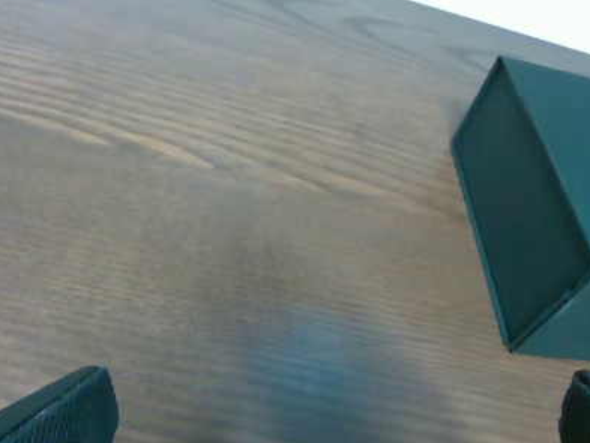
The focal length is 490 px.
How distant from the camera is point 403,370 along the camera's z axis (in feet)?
0.808

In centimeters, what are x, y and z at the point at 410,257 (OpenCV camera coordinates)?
(7.2, 2.2, 29.7)

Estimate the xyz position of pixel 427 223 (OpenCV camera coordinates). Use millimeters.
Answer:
(89, 1, 320)

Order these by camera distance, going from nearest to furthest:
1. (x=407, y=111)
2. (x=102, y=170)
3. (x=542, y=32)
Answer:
1. (x=102, y=170)
2. (x=407, y=111)
3. (x=542, y=32)

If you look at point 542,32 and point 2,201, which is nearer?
point 2,201

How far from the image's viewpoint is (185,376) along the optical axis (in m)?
0.224

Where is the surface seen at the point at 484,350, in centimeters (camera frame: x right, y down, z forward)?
(10.6, 7.2, 26.3)

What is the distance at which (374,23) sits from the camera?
499mm

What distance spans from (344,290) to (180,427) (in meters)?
0.110

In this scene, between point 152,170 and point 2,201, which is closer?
point 2,201

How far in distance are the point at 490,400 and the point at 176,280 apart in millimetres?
173

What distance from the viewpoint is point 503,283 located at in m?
0.281

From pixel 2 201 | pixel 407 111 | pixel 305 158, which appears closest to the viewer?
pixel 2 201

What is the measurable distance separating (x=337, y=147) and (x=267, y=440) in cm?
20.8

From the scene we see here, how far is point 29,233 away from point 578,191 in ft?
0.918

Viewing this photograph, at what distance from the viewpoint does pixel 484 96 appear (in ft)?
1.116

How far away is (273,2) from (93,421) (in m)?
0.461

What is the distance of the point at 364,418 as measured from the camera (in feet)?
0.742

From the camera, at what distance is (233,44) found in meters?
0.413

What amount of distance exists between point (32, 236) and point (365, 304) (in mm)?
175

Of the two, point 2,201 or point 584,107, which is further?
point 584,107

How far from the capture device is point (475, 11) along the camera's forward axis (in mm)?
586

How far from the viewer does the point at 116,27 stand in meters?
0.392
